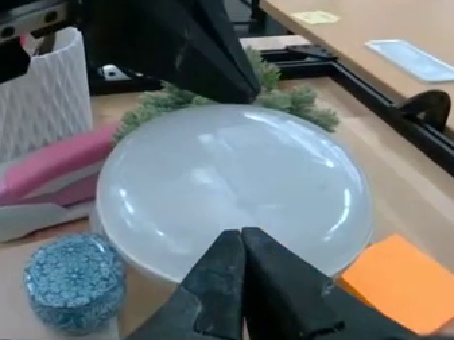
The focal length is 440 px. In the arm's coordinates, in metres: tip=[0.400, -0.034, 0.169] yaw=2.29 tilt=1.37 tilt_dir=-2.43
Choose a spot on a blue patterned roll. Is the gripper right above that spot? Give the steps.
Blue patterned roll: at (74, 270)
Where the gripper would land: below the picture
Error right in the picture: about -0.089 m
Error up in the picture: about 0.119 m
Picture right, in the arm's axes = (cos(yaw), sin(yaw)) = (cos(2.29), sin(2.29)) = (-0.659, 0.752)
Picture up, in the arm's axes = (-sin(yaw), cos(yaw)) = (-0.752, -0.659)
Move = error right * picture right + error up * picture up = -0.089 * (-0.659, 0.752) + 0.119 * (-0.752, -0.659) = (-0.031, -0.145) m
Target = tip + move = (0.400, -0.034) + (-0.031, -0.145) = (0.369, -0.179) m
Distance to move = sqrt((-0.031)^2 + (-0.145)^2) = 0.148 m
Lined up (within 0.02 m)? 0.148 >= 0.02, so no
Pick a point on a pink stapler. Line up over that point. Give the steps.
Pink stapler: at (38, 188)
Where the gripper would land: below the picture
Error right in the picture: about -0.135 m
Error up in the picture: about 0.199 m
Picture right, in the arm's axes = (cos(yaw), sin(yaw)) = (cos(2.29), sin(2.29)) = (-0.659, 0.752)
Picture up, in the arm's axes = (-sin(yaw), cos(yaw)) = (-0.752, -0.659)
Move = error right * picture right + error up * picture up = -0.135 * (-0.659, 0.752) + 0.199 * (-0.752, -0.659) = (-0.061, -0.233) m
Target = tip + move = (0.400, -0.034) + (-0.061, -0.233) = (0.339, -0.267) m
Distance to move = sqrt((-0.061)^2 + (-0.233)^2) = 0.241 m
Lined up before the move (within 0.02 m)? 0.241 >= 0.02, so no
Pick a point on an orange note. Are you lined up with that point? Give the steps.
Orange note: at (400, 282)
Where the gripper would land: below the picture
Error right in the picture: about 0.139 m
Error up in the picture: about 0.150 m
Picture right, in the arm's axes = (cos(yaw), sin(yaw)) = (cos(2.29), sin(2.29)) = (-0.659, 0.752)
Picture up, in the arm's axes = (-sin(yaw), cos(yaw)) = (-0.752, -0.659)
Move = error right * picture right + error up * picture up = 0.139 * (-0.659, 0.752) + 0.150 * (-0.752, -0.659) = (-0.204, 0.006) m
Target = tip + move = (0.400, -0.034) + (-0.204, 0.006) = (0.196, -0.028) m
Distance to move = sqrt((-0.204)^2 + 0.006^2) = 0.204 m
Lined up (within 0.02 m)? 0.204 >= 0.02, so no
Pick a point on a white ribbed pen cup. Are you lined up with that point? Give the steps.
White ribbed pen cup: at (27, 114)
Where the gripper would land: below the picture
Error right in the picture: about -0.159 m
Error up in the picture: about 0.264 m
Picture right, in the arm's axes = (cos(yaw), sin(yaw)) = (cos(2.29), sin(2.29)) = (-0.659, 0.752)
Picture up, in the arm's axes = (-sin(yaw), cos(yaw)) = (-0.752, -0.659)
Move = error right * picture right + error up * picture up = -0.159 * (-0.659, 0.752) + 0.264 * (-0.752, -0.659) = (-0.094, -0.294) m
Target = tip + move = (0.400, -0.034) + (-0.094, -0.294) = (0.306, -0.328) m
Distance to move = sqrt((-0.094)^2 + (-0.294)^2) = 0.309 m
Lined up (within 0.02 m)? 0.309 >= 0.02, so no
